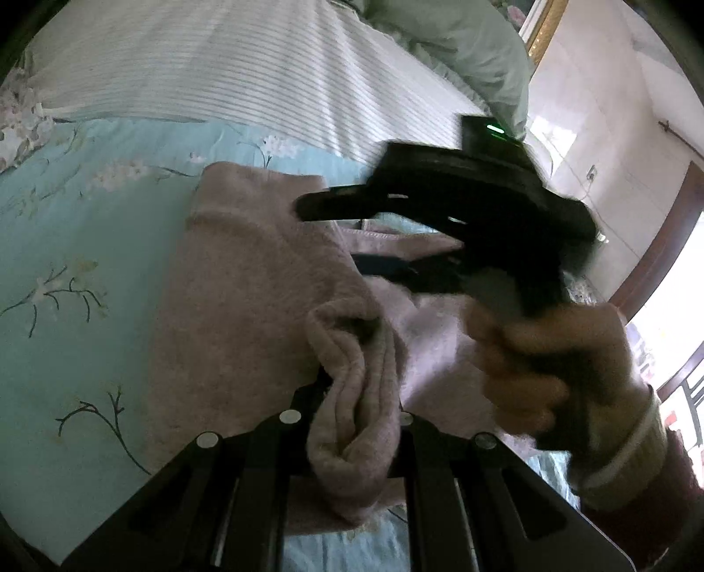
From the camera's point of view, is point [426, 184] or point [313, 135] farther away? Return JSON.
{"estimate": "point [313, 135]"}

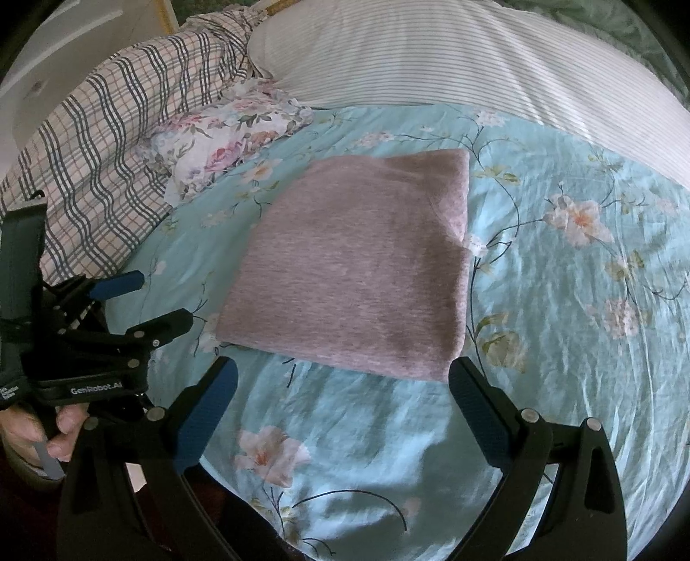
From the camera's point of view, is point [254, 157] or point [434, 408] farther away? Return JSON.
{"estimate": "point [254, 157]"}

